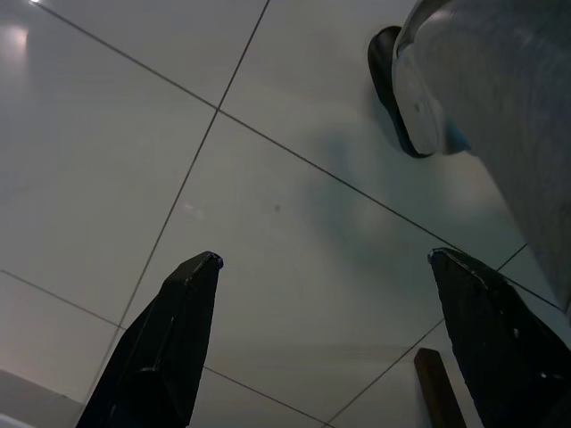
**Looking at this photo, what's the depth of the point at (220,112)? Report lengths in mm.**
571 mm

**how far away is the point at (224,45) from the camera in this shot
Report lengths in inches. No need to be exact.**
21 in

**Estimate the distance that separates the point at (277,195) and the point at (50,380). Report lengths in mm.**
723 mm

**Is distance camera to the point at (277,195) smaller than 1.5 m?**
yes

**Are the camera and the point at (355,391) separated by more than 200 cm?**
no

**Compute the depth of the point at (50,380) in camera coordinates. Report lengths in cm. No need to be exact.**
85 cm

